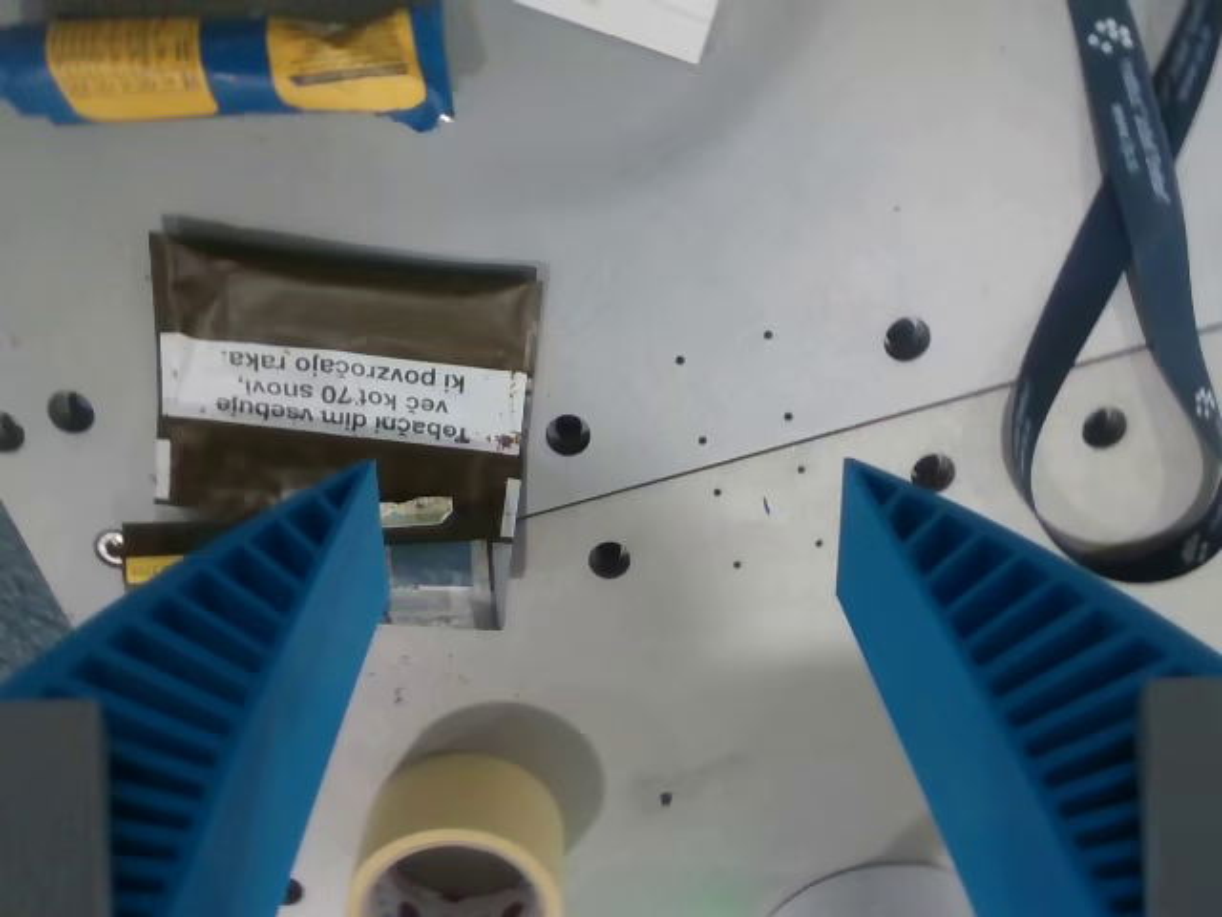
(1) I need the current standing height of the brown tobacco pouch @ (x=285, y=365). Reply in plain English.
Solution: Its top is 1.5 cm up.
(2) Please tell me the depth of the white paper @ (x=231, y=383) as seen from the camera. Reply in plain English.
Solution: That's 45.5 cm.
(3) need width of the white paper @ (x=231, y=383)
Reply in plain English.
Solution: 3.4 cm, roughly.
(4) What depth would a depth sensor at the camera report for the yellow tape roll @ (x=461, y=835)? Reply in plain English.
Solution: It's 48.7 cm away.
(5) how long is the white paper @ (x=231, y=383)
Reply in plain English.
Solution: Somewhere around 14.1 cm.
